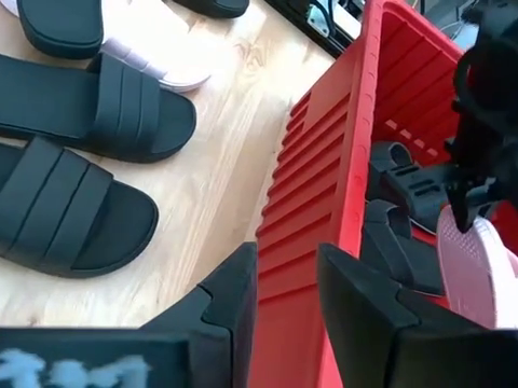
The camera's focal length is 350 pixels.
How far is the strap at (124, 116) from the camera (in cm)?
36.5
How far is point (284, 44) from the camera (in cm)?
62.0
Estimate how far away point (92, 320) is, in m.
0.314
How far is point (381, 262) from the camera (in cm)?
46.8
